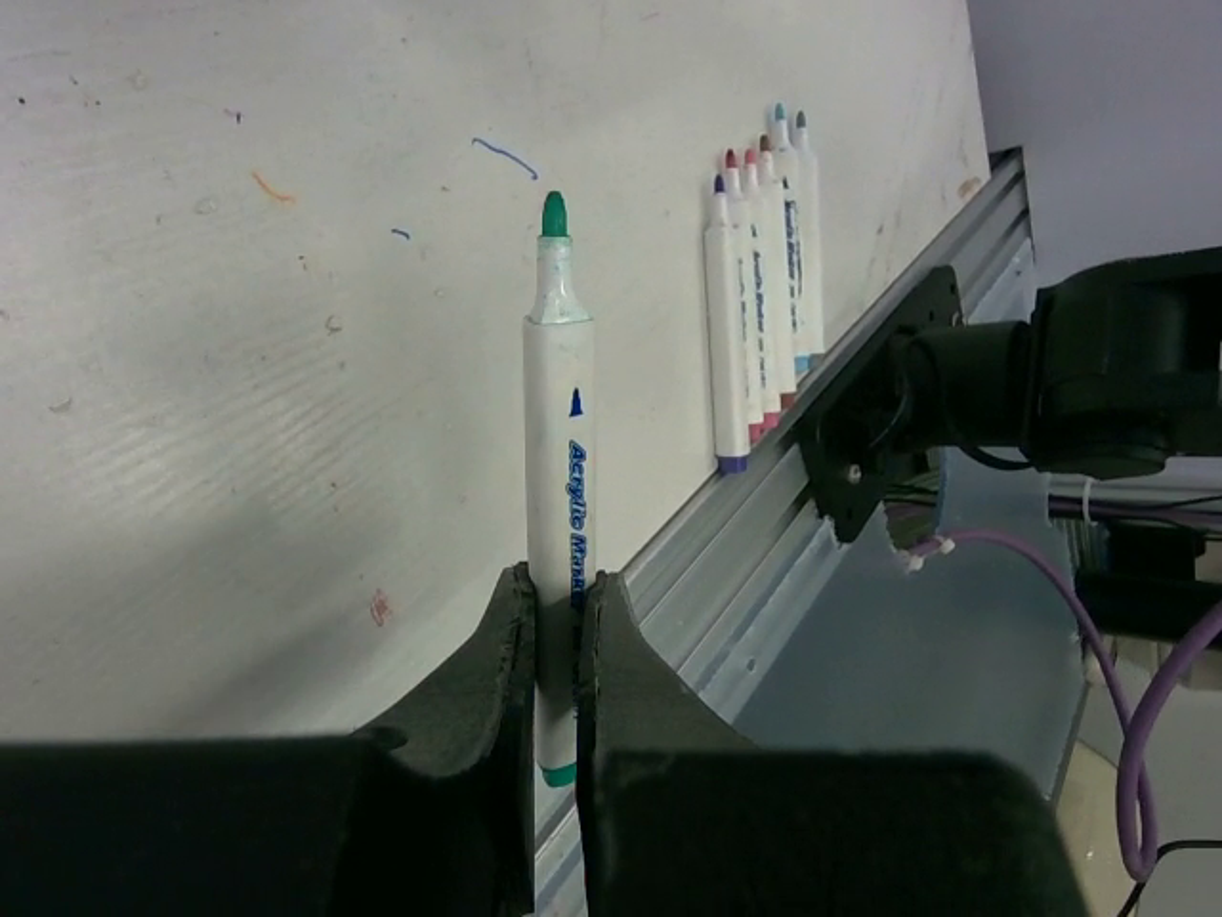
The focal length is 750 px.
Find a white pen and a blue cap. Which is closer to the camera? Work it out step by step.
White pen: at (558, 329), depth ≈ 11.8 cm
Blue cap: at (728, 463), depth ≈ 29.2 cm
Comparison: 11.8 < 29.2
Closer to the camera: white pen
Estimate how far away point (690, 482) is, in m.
0.283
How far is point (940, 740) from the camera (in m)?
0.481
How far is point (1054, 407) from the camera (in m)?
0.312
